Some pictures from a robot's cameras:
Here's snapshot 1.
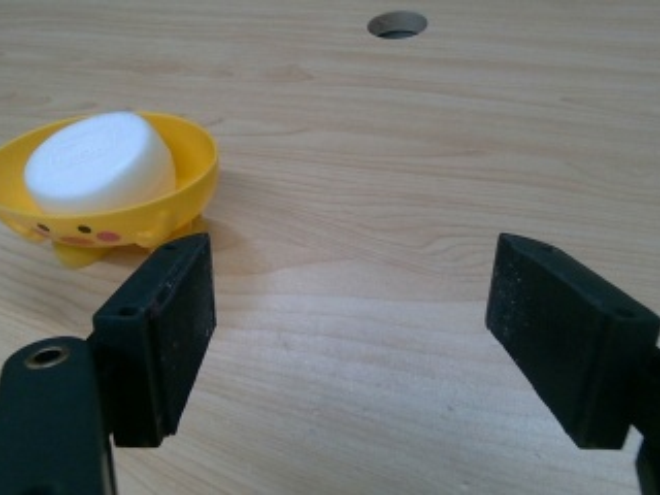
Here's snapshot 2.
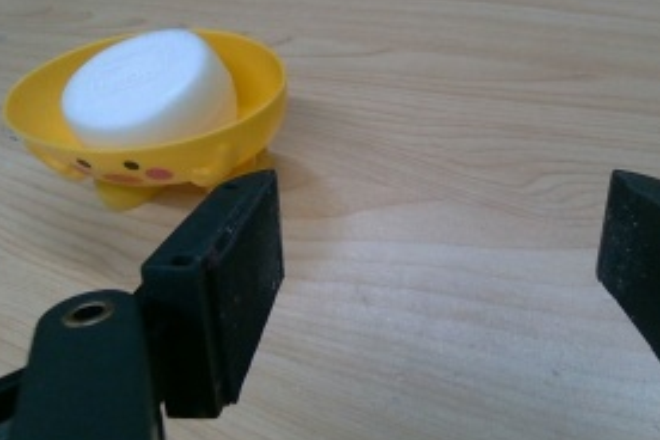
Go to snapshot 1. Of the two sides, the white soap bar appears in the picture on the left.
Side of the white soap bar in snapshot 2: left.
